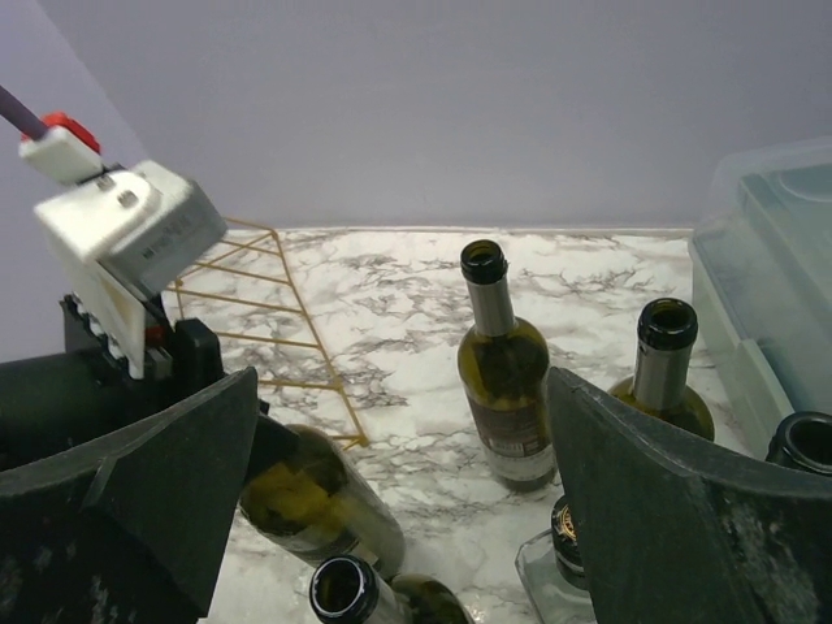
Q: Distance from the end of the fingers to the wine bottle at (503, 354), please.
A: 23.6 cm
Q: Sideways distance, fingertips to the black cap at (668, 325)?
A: right by 13.5 cm
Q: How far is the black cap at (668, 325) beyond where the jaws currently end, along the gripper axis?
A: 8.3 cm
